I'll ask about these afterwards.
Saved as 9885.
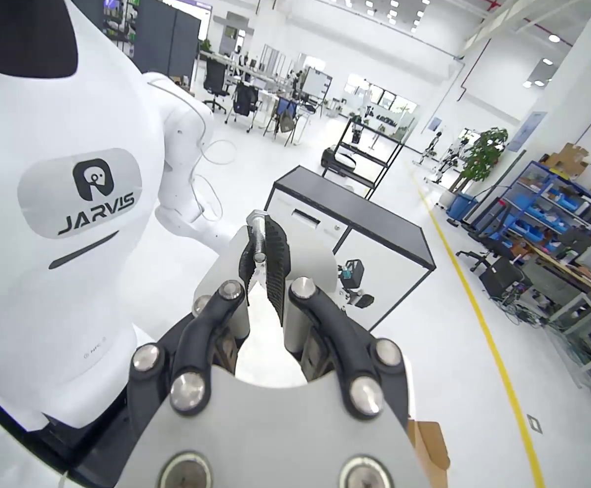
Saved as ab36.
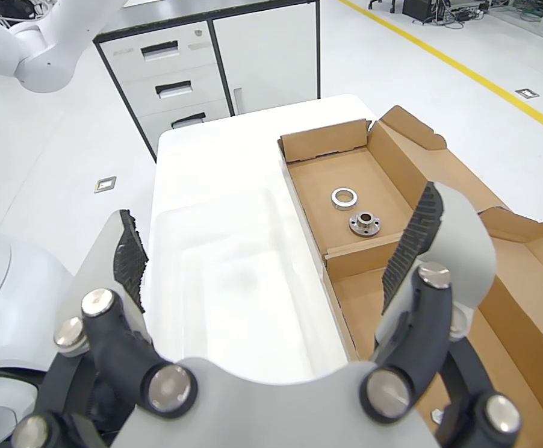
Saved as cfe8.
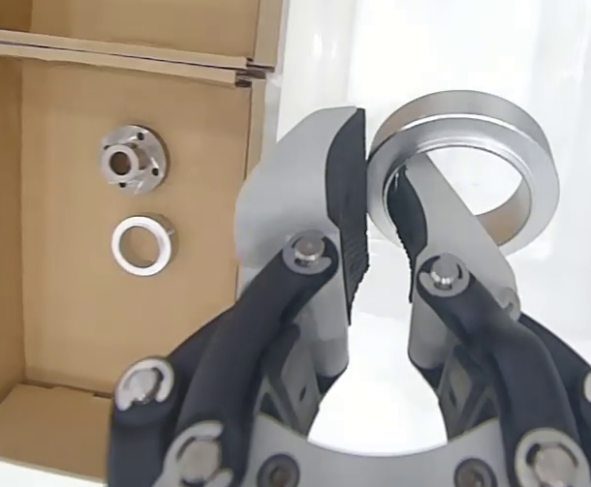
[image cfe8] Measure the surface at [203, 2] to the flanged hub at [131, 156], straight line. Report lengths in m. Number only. 0.13
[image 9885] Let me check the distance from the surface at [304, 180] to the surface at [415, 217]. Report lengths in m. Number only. 3.62
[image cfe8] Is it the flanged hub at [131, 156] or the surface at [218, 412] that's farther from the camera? flanged hub at [131, 156]
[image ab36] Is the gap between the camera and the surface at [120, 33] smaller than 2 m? Yes.
